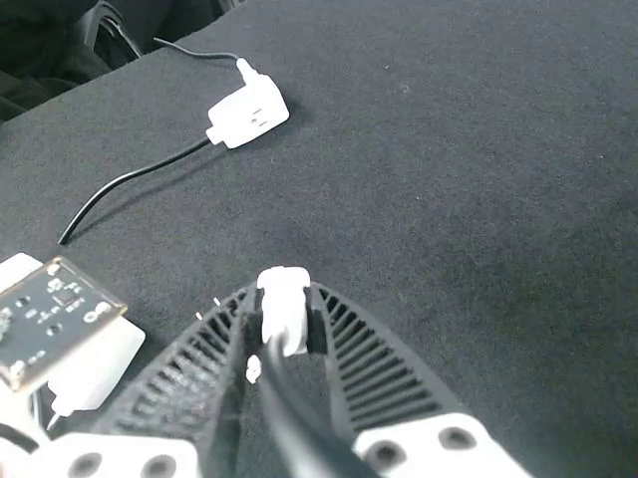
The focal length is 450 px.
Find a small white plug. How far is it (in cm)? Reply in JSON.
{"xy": [284, 317], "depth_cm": 12.1}
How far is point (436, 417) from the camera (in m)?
0.080
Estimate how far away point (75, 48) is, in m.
0.649
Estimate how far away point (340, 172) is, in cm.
27.5
